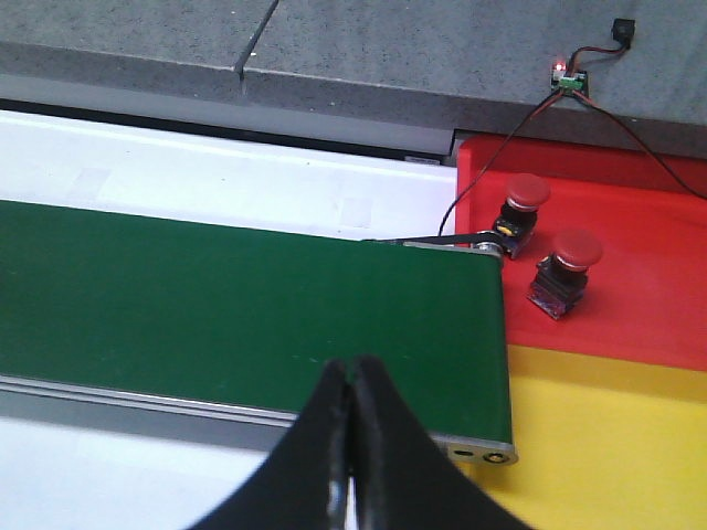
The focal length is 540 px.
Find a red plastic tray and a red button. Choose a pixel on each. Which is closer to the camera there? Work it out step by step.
Red plastic tray: at (642, 311), depth: about 47.7 cm
Red button: at (578, 248), depth: about 42.2 cm
Comparison: 42.2 < 47.7
Closer to the camera: red button
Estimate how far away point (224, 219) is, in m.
0.538
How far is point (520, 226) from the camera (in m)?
0.485
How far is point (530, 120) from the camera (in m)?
0.531
